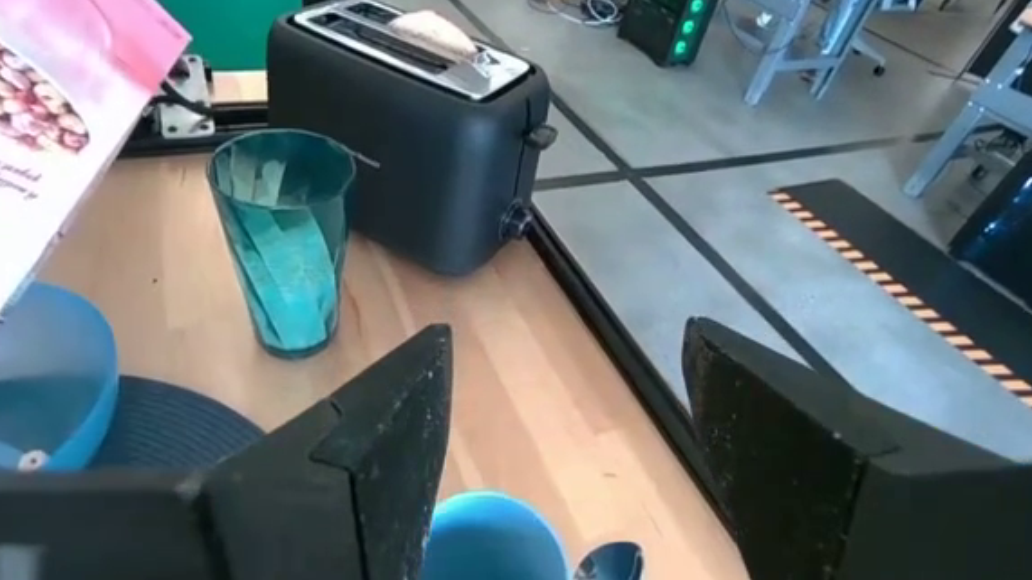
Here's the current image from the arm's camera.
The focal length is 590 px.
Adding atmospheric haze in post, where far objects fade toward gray, which of the black toaster or the cup would fade more toward gray?
A) the cup B) the black toaster
B) the black toaster
Spin the picture a full turn in its own plane. Which side of the green tumbler is the cup on then, left or right?
A) left B) right
B) right
If the green tumbler is towed to the left on screen, is it being pulled toward the cup?
A) no B) yes
A) no
When a scanner sweeps this picture from top to bottom, does it reach the black toaster earlier than the cup?
A) yes B) no
A) yes
Reading the image from its top edge downward, does the black toaster come before the cup?
A) yes B) no
A) yes
